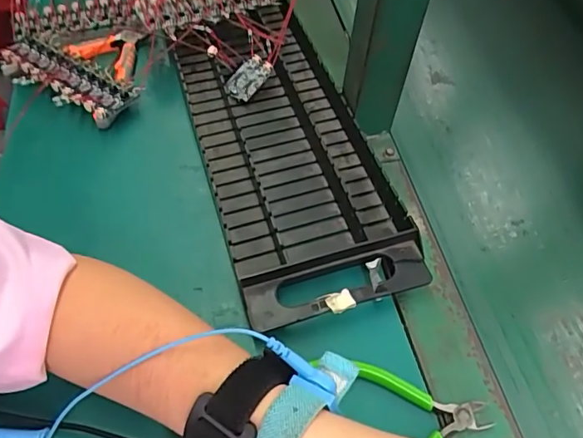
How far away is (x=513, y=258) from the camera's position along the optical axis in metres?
0.65

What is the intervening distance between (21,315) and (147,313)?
2.62 inches

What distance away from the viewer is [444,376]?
13.21 inches

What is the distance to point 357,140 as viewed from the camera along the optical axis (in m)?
0.44

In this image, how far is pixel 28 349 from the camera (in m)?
0.26

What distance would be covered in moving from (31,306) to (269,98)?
299 millimetres

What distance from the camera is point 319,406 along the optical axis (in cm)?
22.2

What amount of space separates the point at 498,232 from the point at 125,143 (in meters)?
0.35

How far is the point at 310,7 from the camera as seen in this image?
56.8 centimetres

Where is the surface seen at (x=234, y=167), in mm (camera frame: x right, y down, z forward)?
(-51, -46, 439)

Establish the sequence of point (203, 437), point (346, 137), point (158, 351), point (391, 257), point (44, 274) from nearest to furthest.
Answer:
point (203, 437)
point (158, 351)
point (44, 274)
point (391, 257)
point (346, 137)

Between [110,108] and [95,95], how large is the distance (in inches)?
0.89

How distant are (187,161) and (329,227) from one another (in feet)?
0.47

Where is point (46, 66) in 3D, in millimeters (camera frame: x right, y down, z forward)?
(-251, -156, 497)

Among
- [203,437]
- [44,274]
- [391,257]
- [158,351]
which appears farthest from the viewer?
[391,257]

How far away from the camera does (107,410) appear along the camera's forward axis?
0.982 feet

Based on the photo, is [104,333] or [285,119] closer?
[104,333]

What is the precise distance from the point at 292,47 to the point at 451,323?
329 mm

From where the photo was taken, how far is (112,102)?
1.512ft

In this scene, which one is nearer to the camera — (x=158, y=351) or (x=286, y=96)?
(x=158, y=351)

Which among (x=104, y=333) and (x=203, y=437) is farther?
(x=104, y=333)

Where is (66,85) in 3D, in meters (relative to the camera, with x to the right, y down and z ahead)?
(-0.222, -0.132, 0.480)

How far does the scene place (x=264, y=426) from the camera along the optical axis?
0.22 metres
